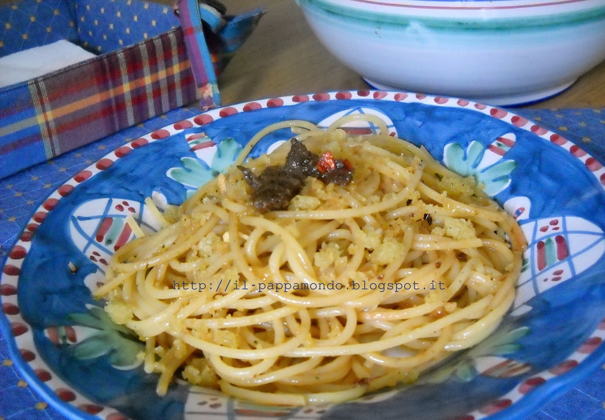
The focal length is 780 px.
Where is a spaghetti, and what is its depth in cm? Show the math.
Location: (319, 276)
Endpoints: (110, 315), (522, 237)
Apparent span = √((522 - 110)² + (315 - 237)²) = 419 px
Actual span ≈ 16.1 cm
Depth = focal length × actual span / apparent span = 780 × 16.1 / 419 = 30.0 cm
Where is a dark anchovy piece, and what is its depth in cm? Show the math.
Location: (292, 178)
Endpoints: (252, 190), (348, 162)
Apparent span = √((348 - 252)² + (190 - 162)²) = 100 px
Actual span ≈ 4.0 cm
Depth = focal length × actual span / apparent span = 780 × 4.0 / 100 = 31.2 cm
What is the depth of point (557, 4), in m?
0.339
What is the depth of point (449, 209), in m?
0.319
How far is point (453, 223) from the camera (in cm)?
31.2
